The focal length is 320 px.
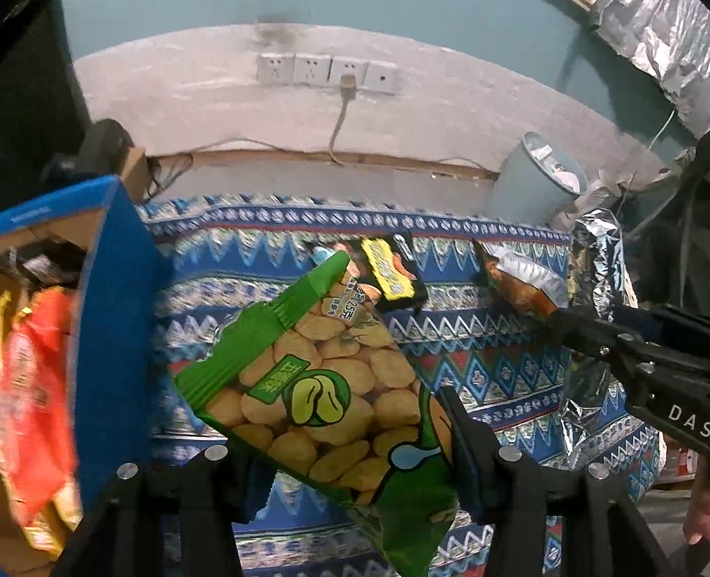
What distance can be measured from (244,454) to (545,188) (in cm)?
85.6

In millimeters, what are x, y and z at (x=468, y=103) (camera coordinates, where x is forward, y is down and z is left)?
(719, -506, -303)

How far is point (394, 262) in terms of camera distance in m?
0.275

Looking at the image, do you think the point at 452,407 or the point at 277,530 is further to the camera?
the point at 277,530

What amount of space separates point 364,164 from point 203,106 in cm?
49.2

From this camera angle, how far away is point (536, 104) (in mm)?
694

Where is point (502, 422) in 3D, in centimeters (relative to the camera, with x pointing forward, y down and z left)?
(26.5, 12.9, -14.3)

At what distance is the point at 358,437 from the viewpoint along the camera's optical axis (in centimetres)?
7.5

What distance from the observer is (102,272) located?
0.492 feet

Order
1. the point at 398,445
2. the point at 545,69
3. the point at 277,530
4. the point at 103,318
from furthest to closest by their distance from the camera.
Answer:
the point at 545,69
the point at 277,530
the point at 103,318
the point at 398,445

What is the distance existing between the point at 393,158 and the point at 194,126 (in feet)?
1.907

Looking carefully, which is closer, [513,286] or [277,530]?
[277,530]

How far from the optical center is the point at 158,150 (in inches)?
28.61

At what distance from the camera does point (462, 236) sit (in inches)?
12.97

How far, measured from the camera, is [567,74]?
0.578m

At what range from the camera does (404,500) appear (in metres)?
0.078

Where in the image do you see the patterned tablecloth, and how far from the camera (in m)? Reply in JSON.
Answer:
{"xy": [492, 374], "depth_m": 0.287}

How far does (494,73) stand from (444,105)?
0.172 m
